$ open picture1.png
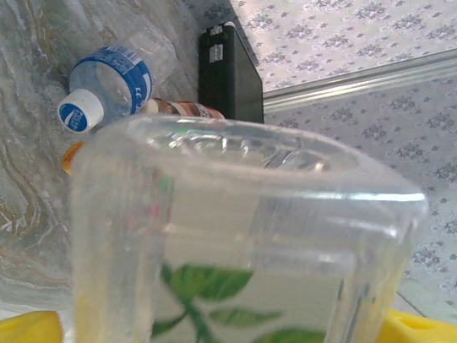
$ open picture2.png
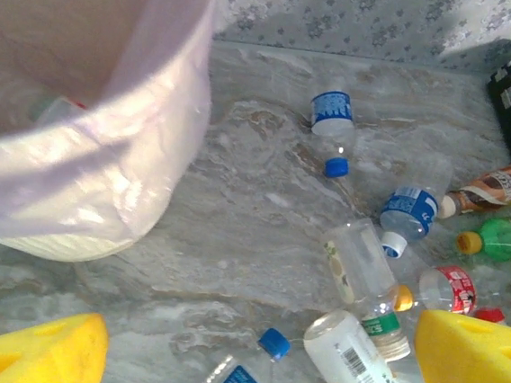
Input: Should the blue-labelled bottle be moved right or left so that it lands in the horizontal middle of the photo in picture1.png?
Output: Right.
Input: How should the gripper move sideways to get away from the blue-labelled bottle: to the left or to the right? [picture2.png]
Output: Left.
